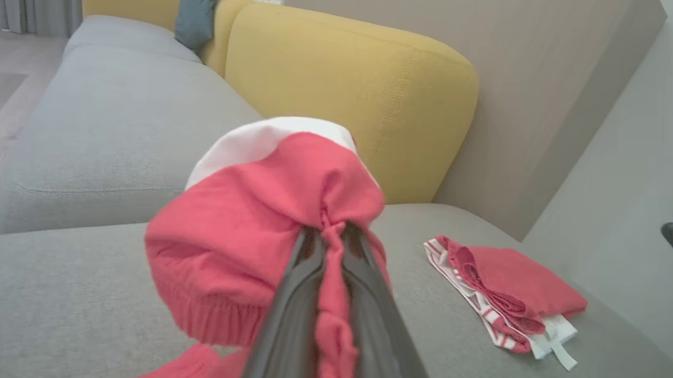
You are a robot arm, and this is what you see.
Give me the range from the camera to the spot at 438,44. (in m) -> 0.649 metres
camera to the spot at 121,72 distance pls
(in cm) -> 85.5 centimetres
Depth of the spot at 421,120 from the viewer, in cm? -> 64.0 centimetres
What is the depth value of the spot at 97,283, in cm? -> 25.5 centimetres
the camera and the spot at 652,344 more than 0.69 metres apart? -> no
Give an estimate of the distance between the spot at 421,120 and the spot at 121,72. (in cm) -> 85.9 centimetres
